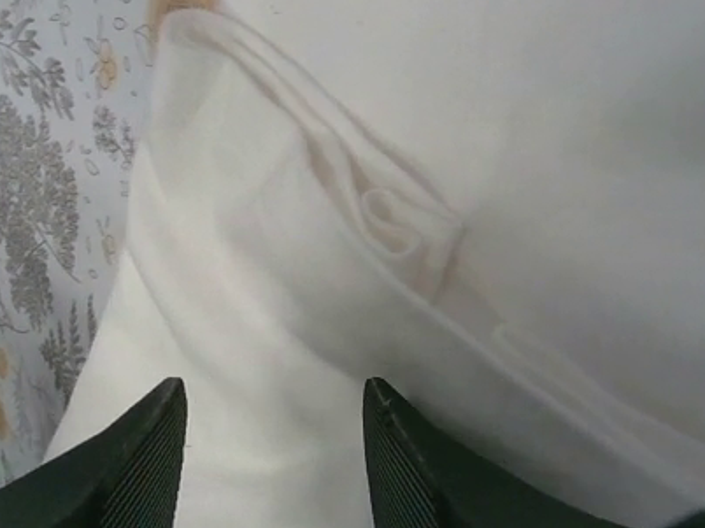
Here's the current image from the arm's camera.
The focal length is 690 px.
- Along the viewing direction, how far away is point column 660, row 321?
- Approx. 0.126 meters
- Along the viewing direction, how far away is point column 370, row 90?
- Approx. 0.160 meters
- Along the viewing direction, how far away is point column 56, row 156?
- Approx. 0.289 meters
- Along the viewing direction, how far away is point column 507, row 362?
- Approx. 0.142 meters
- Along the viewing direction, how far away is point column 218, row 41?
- Approx. 0.183 meters
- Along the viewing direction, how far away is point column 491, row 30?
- Approx. 0.142 meters
